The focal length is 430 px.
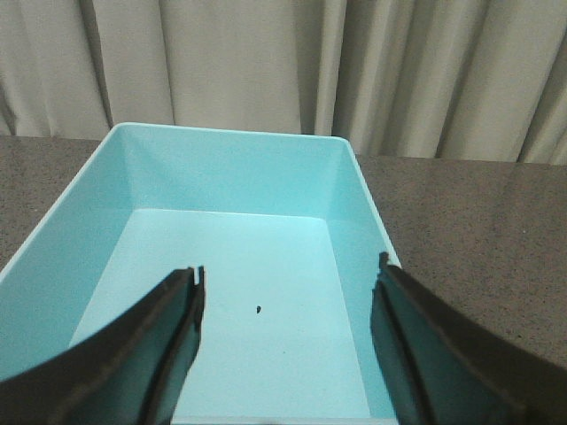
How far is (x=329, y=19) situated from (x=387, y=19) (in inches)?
3.18

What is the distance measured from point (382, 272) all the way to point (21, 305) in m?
0.240

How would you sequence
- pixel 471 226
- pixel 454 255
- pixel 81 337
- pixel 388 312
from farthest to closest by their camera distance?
pixel 471 226
pixel 454 255
pixel 81 337
pixel 388 312

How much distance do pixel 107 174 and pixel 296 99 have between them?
31.5 centimetres

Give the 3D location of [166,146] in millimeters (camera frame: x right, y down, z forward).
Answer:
(-122, -48, 450)

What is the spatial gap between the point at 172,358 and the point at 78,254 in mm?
284

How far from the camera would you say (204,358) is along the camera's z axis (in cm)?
32.9

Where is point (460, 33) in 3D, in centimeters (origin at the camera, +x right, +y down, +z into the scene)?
(24.1, -21.8, 59.9)

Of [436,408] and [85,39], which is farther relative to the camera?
[85,39]

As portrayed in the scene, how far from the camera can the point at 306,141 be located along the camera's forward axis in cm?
45.2

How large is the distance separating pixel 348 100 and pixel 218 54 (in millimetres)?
207

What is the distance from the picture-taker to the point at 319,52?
2.005ft

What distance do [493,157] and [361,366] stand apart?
19.69 inches

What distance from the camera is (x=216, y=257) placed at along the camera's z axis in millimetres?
429

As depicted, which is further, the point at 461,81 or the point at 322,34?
the point at 461,81

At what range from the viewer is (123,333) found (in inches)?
3.16

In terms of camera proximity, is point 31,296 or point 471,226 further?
point 471,226

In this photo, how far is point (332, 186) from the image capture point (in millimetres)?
473

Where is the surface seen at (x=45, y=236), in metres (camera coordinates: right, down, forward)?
(-0.159, 0.029, 0.291)

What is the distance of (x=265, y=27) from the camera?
56.6 centimetres

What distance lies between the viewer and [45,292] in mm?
291

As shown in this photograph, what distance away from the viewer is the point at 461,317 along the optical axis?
8.5 cm

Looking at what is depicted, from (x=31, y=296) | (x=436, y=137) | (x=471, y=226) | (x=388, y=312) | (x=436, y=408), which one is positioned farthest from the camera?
(x=436, y=137)
